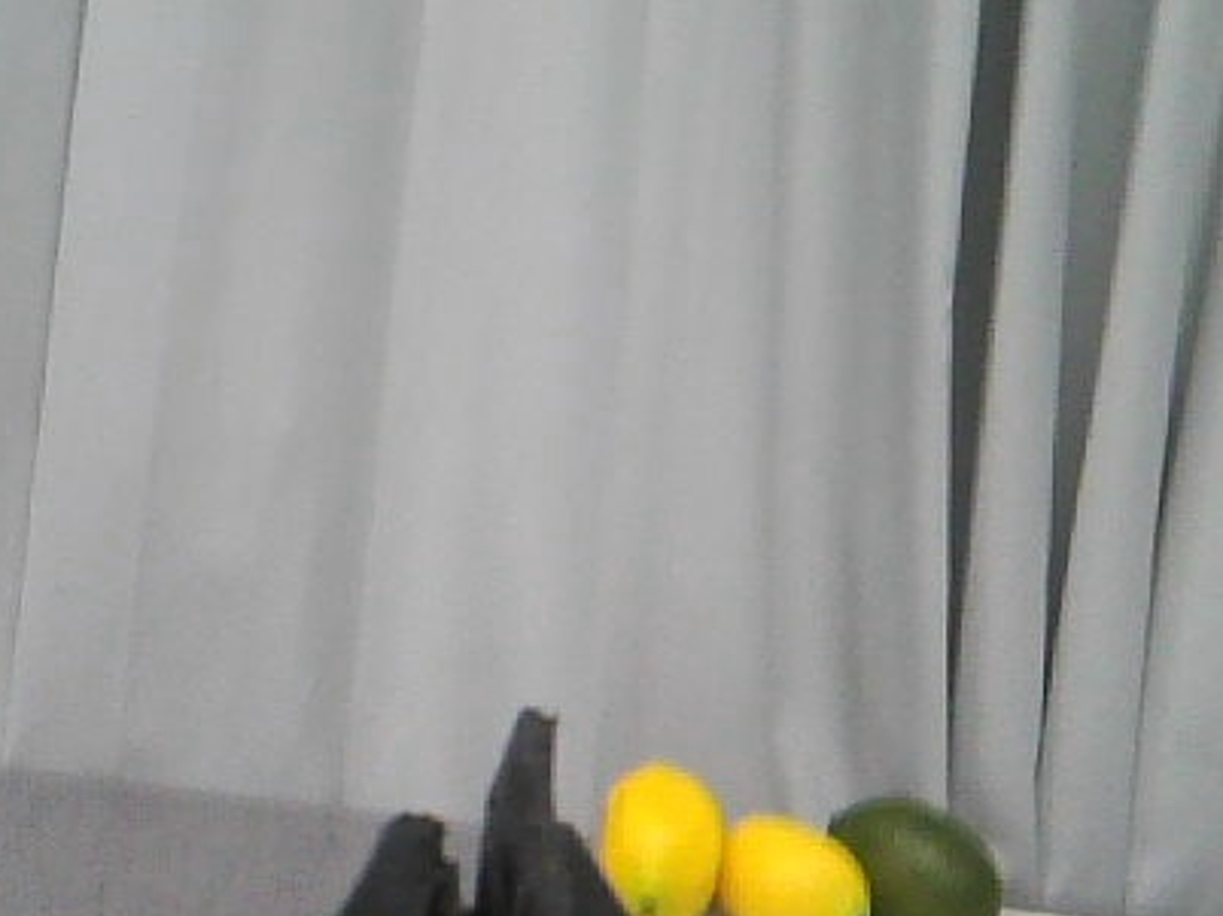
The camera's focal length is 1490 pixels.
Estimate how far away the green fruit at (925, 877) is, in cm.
70.4
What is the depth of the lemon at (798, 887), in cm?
66.4
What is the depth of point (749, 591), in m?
0.816
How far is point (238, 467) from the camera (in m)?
0.791
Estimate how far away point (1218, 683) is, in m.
0.835
